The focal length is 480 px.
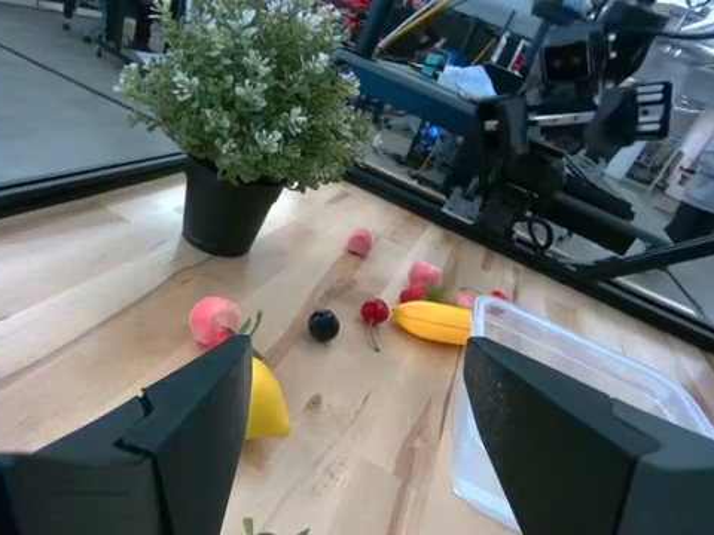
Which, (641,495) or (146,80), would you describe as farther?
(146,80)

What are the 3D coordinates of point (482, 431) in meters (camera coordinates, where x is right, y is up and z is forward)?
(0.025, -0.033, 0.099)

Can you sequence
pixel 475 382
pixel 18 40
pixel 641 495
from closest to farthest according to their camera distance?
1. pixel 641 495
2. pixel 475 382
3. pixel 18 40

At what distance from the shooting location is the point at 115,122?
2722 mm

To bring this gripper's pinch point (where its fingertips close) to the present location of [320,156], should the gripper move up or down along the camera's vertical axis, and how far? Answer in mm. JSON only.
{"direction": "up", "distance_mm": 107}

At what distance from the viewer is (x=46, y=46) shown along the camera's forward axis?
11.177ft

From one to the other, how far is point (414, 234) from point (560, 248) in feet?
0.853

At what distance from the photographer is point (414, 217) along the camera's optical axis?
75.2 centimetres

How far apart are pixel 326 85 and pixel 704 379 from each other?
58.2 cm

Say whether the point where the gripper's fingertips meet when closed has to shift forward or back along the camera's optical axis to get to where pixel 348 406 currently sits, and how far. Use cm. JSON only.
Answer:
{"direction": "forward", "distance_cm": 23.4}

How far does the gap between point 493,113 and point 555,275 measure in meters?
0.284

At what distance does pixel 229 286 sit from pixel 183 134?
0.439ft

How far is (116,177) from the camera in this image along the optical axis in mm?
509

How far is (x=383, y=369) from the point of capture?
0.395 meters

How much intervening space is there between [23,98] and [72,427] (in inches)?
120.34

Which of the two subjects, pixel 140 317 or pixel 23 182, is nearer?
pixel 140 317

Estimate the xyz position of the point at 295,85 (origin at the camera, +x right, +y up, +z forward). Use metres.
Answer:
(-0.043, 0.125, 0.328)

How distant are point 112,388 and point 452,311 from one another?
292 millimetres

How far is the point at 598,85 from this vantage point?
515 millimetres

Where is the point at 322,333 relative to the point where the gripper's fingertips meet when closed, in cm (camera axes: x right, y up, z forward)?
(-3.0, -3.4, 28.6)

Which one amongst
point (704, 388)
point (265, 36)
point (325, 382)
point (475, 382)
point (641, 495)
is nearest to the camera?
point (641, 495)

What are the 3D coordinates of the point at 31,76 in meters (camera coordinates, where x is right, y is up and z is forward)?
(-2.069, 1.220, 2.886)

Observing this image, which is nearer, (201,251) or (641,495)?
(641,495)

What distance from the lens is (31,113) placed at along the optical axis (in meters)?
2.416

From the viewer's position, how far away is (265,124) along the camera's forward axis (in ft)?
1.116

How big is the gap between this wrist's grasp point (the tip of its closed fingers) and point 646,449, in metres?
0.059

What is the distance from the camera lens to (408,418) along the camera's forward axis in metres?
0.356
